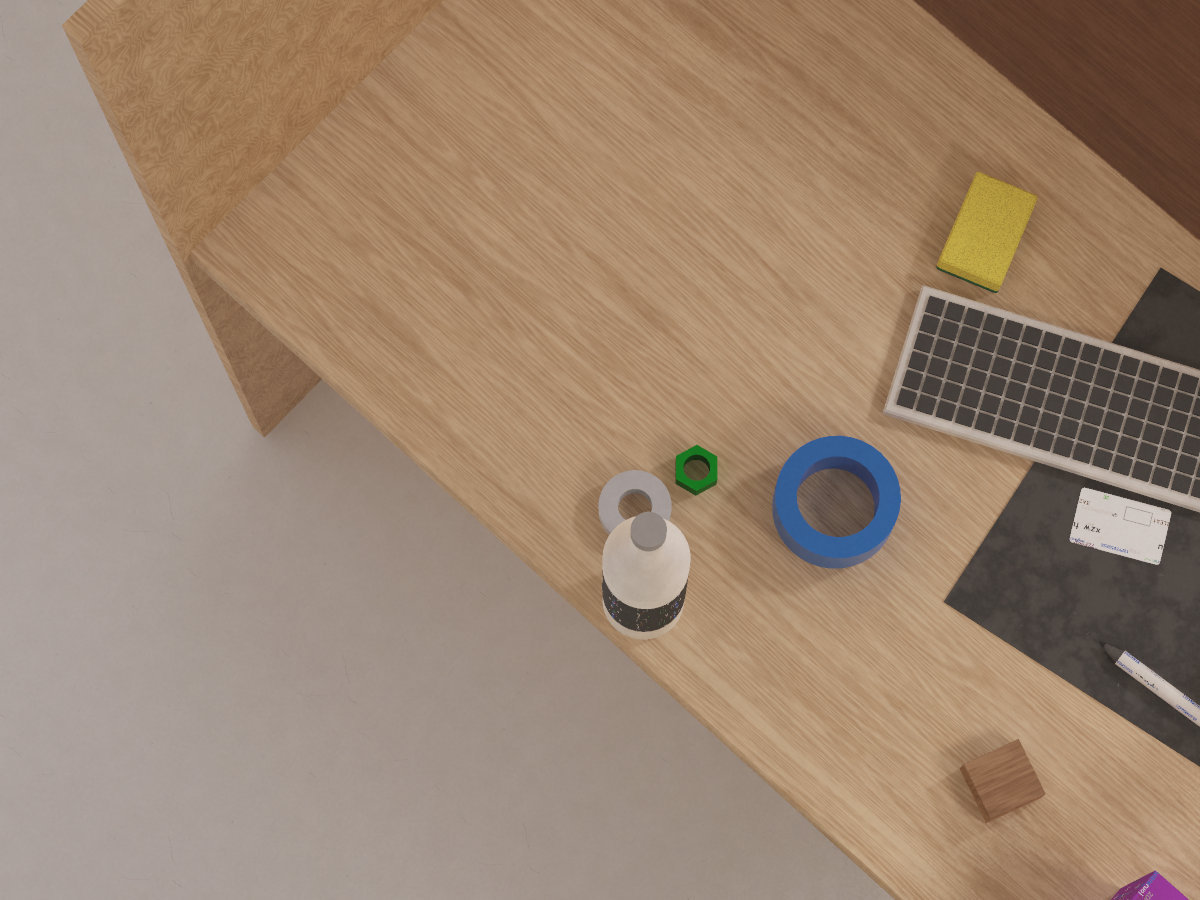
So is point (1013,766) further from the camera than 600 centimeters, would you say? Answer: No.
So is the sponge at (986,232) further from the camera than 600 centimeters, would you say? Answer: No.
So is point (921,332) further from the camera than 600 centimeters, would you say? Answer: No.
